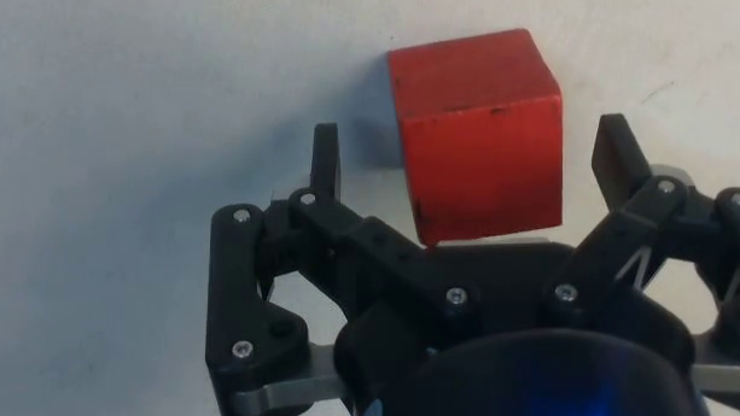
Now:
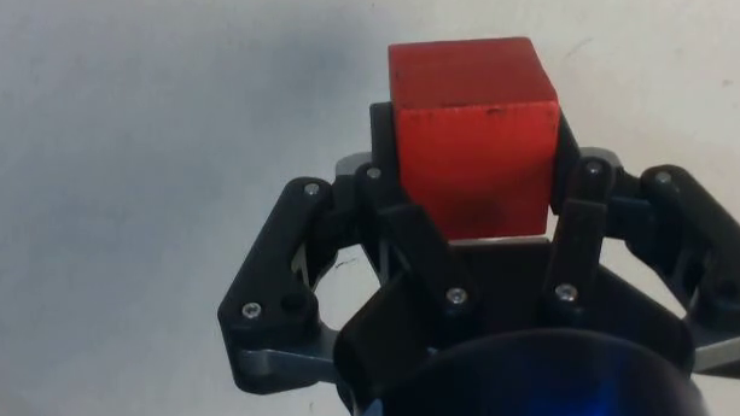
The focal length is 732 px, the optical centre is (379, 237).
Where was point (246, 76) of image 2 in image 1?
[225, 126]
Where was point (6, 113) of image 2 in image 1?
out of view
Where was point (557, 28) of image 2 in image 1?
[631, 69]
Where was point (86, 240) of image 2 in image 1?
[21, 321]
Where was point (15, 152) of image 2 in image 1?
out of view
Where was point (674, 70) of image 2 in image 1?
out of view
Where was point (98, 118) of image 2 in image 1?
[30, 177]
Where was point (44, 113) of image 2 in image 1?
out of view
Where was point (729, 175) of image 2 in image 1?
out of view
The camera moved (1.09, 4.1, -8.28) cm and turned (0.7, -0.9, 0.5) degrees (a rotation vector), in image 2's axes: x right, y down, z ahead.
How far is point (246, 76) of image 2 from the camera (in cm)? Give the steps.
In image 1: (225, 126)
Lens distortion: small
With the camera's turn undone = (225, 126) rotated by (-0.7, 0.9, -0.5) degrees = (236, 137)
Parallax in y = 137 - 76 = 61 px
Pixels from centre = 137 - 237 = -100 px
Depth = (focal length * move down - pixels from centre * move ahead) / parallax = (732 * 4.1 - (-100) * (-8.28)) / 61 = (3001.2 - 828) / 61 = 2173.2 / 61 = 35.6 cm
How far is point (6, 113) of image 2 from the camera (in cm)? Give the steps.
In image 1: out of view, so can't triangulate
Depth by eye ~ 36.2 cm
